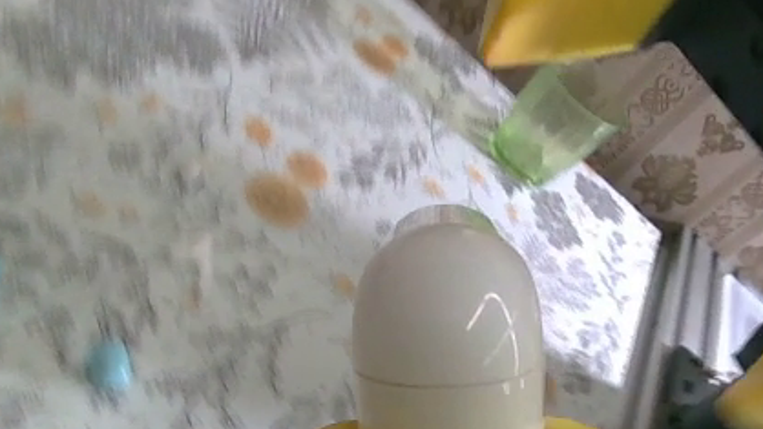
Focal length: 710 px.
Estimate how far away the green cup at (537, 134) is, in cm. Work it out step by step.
Physical size: about 9.9 cm
Edge pixels: (503, 165), (588, 91)
Size in the image = sqrt((588 - 503)^2 + (165 - 91)^2) = 113 px
Distance from the camera = focal length * physical size / size in the image = 710 * 9.9 / 113 = 62.2 cm
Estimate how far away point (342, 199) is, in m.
0.457
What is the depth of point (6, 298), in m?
0.292
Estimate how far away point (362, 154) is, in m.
0.501
